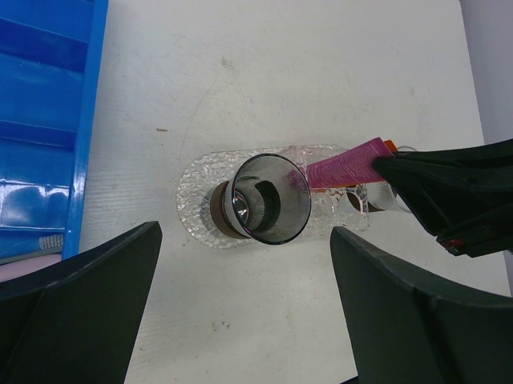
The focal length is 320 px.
| remaining stroke from the jaw tips to the blue bin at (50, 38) | 19.3 cm |
| the blue bin left or right of hand | Left |
